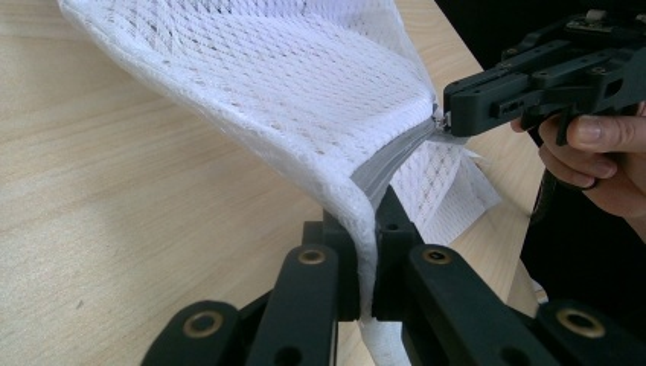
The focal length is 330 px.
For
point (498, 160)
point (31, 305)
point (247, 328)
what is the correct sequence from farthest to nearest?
point (498, 160)
point (31, 305)
point (247, 328)

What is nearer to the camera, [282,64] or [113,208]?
[113,208]

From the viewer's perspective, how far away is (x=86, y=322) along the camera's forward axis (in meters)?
0.10

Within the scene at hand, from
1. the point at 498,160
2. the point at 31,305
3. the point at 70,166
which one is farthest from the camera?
the point at 498,160

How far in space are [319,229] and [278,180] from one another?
0.09m

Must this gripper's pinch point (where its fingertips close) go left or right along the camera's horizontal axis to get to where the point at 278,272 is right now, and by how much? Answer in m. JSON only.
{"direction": "left", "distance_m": 0.030}

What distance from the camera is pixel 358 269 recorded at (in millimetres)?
82

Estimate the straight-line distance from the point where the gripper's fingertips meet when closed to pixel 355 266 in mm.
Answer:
35

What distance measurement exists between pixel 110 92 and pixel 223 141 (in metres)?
0.05

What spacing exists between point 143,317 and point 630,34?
0.27 metres

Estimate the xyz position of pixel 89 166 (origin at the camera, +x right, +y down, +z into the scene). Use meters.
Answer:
(-0.088, -0.006, 0.124)

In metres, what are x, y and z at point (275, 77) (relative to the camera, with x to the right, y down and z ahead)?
(-0.027, -0.058, 0.182)

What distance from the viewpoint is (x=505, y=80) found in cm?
16.7

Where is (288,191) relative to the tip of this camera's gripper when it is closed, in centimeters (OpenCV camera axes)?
(-2.8, -0.3, 6.0)

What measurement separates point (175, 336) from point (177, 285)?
0.08 m

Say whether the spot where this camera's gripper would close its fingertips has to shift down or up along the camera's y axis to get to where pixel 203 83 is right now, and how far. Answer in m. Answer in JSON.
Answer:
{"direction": "up", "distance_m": 0.054}

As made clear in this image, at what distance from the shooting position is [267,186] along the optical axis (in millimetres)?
167

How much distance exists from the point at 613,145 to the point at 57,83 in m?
0.27

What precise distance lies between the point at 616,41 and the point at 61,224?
0.890ft

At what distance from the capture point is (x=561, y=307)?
0.186 ft

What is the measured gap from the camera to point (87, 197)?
0.392 ft

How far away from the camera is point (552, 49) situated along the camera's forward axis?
7.42 inches

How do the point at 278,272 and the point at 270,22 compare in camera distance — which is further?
the point at 270,22

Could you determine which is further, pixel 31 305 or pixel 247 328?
pixel 31 305

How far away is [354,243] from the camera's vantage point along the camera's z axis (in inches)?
3.22

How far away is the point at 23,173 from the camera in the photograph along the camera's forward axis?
11.1cm

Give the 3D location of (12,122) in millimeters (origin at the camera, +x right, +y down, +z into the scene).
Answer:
(-109, -21, 115)
